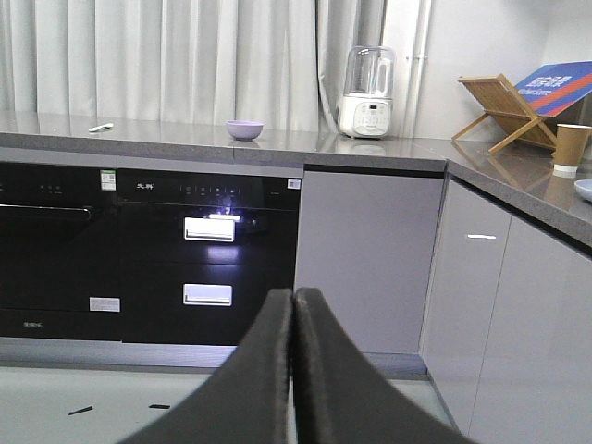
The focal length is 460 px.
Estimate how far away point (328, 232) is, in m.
1.462
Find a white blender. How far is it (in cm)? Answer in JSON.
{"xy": [368, 92], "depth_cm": 174.8}
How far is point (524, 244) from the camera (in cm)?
100.1
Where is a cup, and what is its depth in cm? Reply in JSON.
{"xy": [571, 148], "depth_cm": 118.8}
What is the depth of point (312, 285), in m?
1.512
